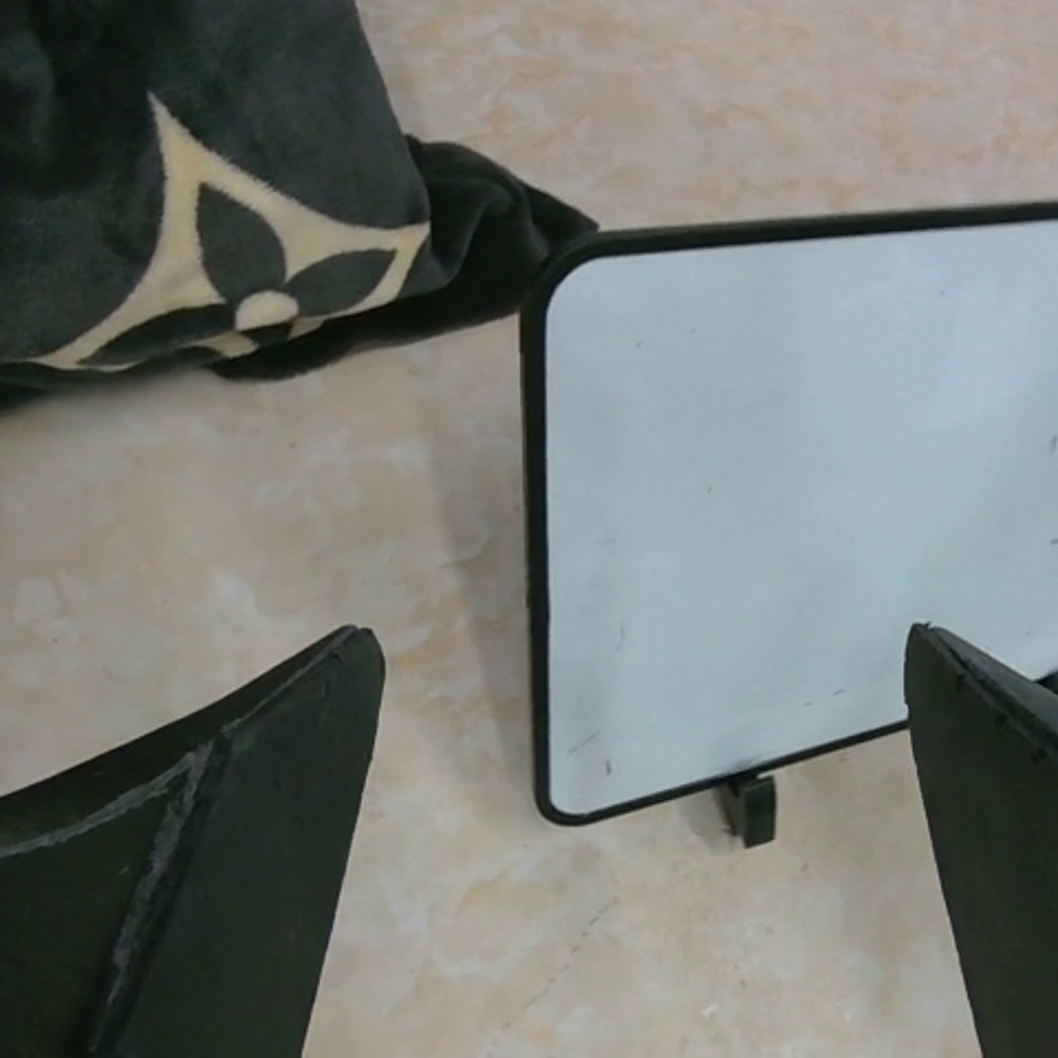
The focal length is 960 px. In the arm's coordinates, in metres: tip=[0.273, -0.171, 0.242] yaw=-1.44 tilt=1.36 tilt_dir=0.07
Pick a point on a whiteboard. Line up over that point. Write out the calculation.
Whiteboard: pixel (889, 419)
Going straight down, the gripper lands at: (475, 865)
Offset right in the image ~ 0.101 m
Offset up in the image ~ 0.114 m
Image right, in the arm's axes = (cos(yaw), sin(yaw)) = (cos(-1.44), sin(-1.44)) = (0.130, -0.991)
Image up, in the arm's axes = (-sin(yaw), cos(yaw)) = (0.991, 0.130)
Move = offset right * image right + offset up * image up = 0.101 * (0.130, -0.991) + 0.114 * (0.991, 0.130) = (0.126, -0.085) m
Target = tip + move = (0.273, -0.171) + (0.126, -0.085) = (0.399, -0.256) m
Length of the move = sqrt(0.126**2 + (-0.085)**2) = 0.152 m
Lined up already (within 0.02 m)? 0.152 >= 0.02, so no
